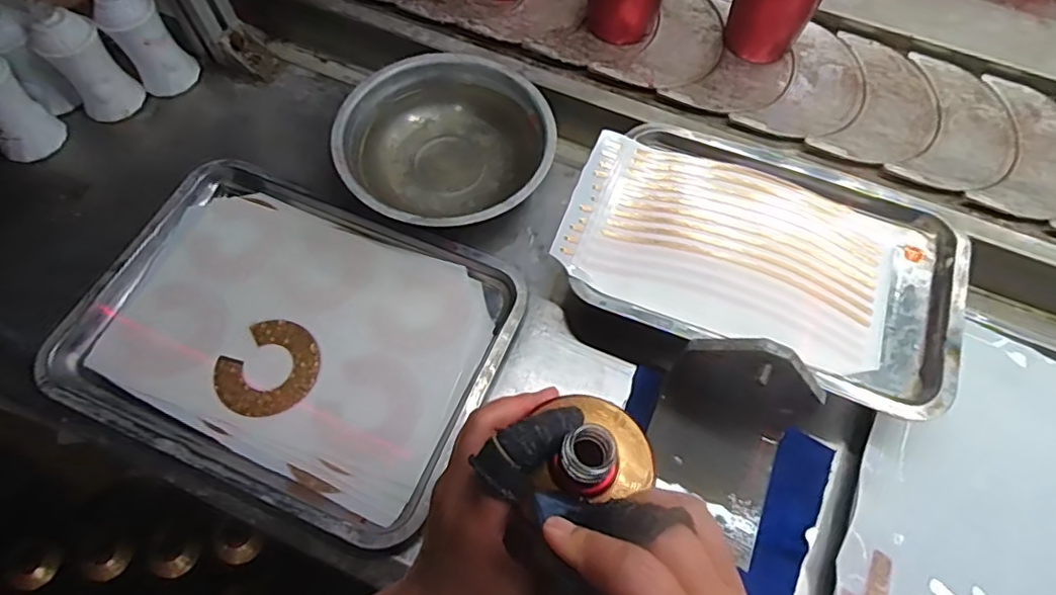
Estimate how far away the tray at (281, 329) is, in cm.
51.5
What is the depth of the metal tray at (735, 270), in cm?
50.1
